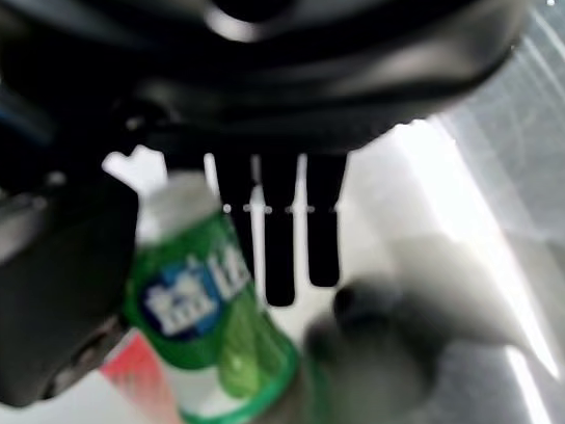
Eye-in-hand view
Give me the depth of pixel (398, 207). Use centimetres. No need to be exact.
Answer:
17 centimetres.
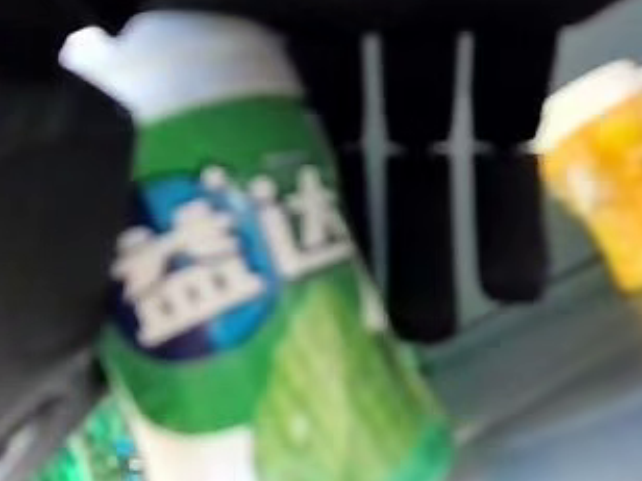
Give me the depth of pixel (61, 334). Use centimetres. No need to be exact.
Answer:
7 centimetres.
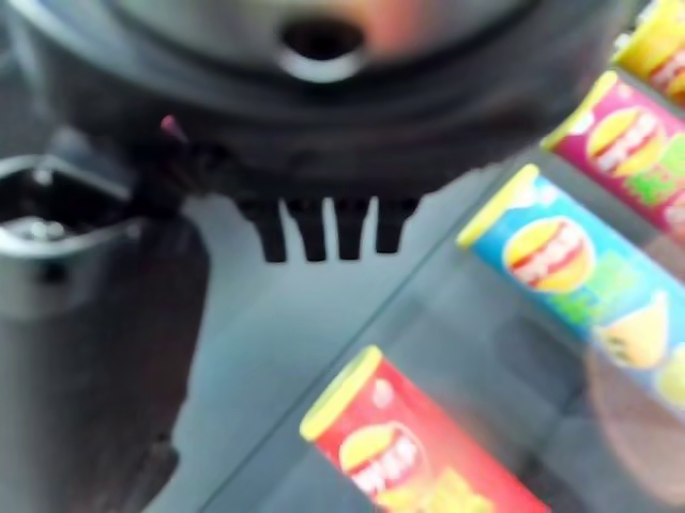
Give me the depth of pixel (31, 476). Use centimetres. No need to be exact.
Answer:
7 centimetres.
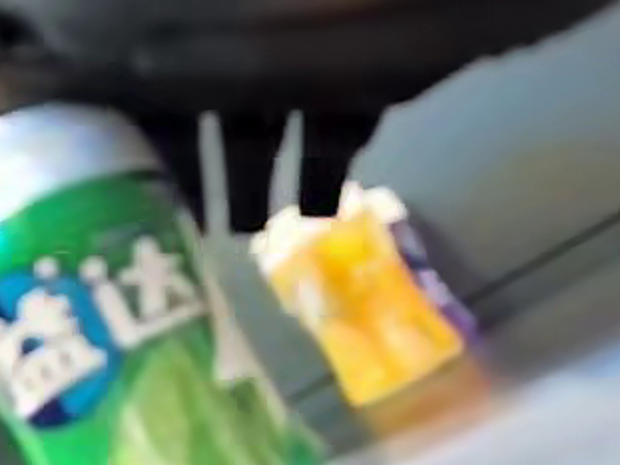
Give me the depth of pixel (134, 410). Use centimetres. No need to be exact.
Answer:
7 centimetres.
